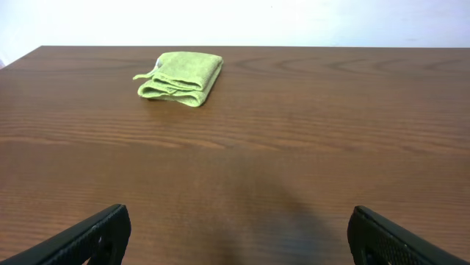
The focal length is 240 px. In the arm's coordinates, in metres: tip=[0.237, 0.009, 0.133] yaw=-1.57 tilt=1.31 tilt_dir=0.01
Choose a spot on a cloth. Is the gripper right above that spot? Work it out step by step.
Cloth: at (181, 77)
Going straight down, the gripper lands: below the picture
Offset right in the picture ≈ -0.094 m
Offset up in the picture ≈ 0.306 m
Picture right, in the arm's axes = (cos(yaw), sin(yaw)) = (cos(-1.57), sin(-1.57)) = (0.001, -1.000)
Picture up, in the arm's axes = (-sin(yaw), cos(yaw)) = (1.000, 0.001)
Move = offset right × picture right + offset up × picture up = -0.094 × (0.001, -1.000) + 0.306 × (1.000, 0.001) = (0.306, 0.094) m
New position = tip + move = (0.237, 0.009) + (0.306, 0.094) = (0.543, 0.103) m
Distance to move = √(0.306² + 0.094²) = 0.320 m
Lined up (within 0.02 m)? 0.320 ≥ 0.02, so no
